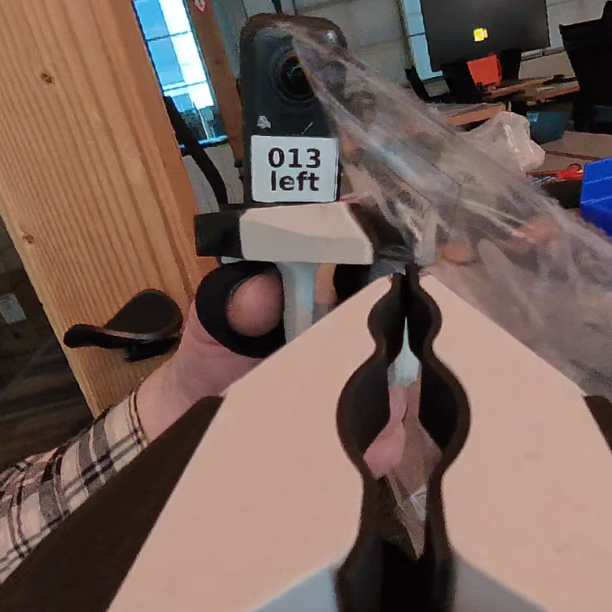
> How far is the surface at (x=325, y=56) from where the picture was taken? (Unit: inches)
7.2
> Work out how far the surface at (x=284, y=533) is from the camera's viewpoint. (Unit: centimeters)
7.3
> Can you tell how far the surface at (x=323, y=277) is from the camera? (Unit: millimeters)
220
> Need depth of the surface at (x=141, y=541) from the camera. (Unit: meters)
0.075
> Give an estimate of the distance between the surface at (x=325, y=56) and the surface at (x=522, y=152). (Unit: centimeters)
100.1
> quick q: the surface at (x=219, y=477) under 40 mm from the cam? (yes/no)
No
